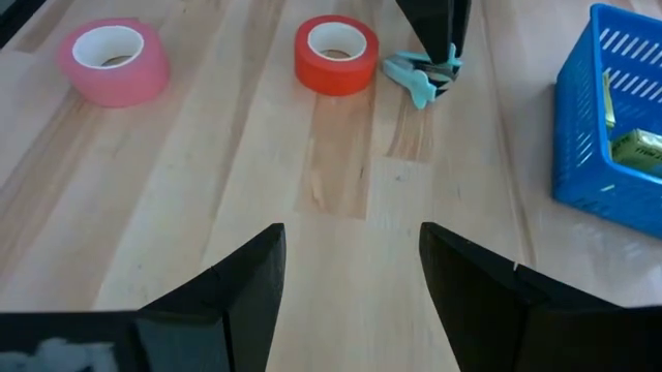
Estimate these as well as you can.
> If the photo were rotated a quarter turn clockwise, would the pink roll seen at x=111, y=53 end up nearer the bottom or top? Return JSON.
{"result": "top"}
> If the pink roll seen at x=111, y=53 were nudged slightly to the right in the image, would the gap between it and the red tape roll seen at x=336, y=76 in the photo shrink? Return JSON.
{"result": "yes"}
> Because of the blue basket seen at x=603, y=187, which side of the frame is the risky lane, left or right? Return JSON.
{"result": "right"}
